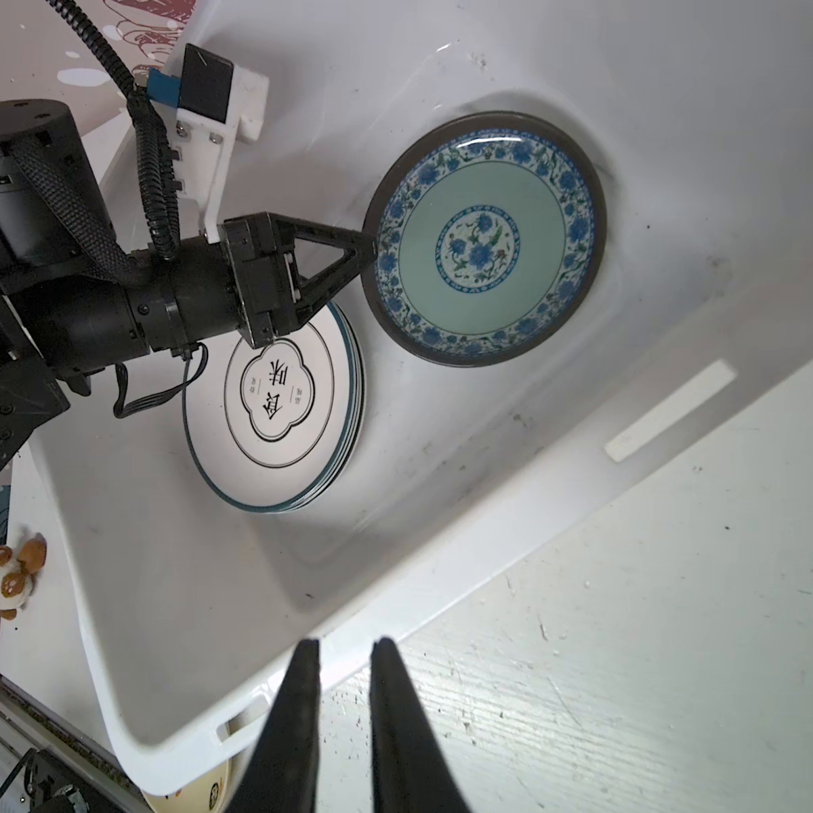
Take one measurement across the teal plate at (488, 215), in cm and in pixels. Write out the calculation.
Physical size: about 15.4 cm
Edges: (479, 365), (490, 113)
Size in the image = sqrt((490 - 479)^2 + (365 - 113)^2) = 252 px
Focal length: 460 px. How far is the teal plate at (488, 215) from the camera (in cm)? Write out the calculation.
Depth = focal length * physical size / size in the image = 460 * 15.4 / 252 = 28.1 cm
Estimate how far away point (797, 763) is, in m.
0.214
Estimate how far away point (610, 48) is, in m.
0.276
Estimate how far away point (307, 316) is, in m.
0.275
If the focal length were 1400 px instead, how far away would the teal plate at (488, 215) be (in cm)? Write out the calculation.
Depth = focal length * physical size / size in the image = 1400 * 15.4 / 252 = 85.6 cm
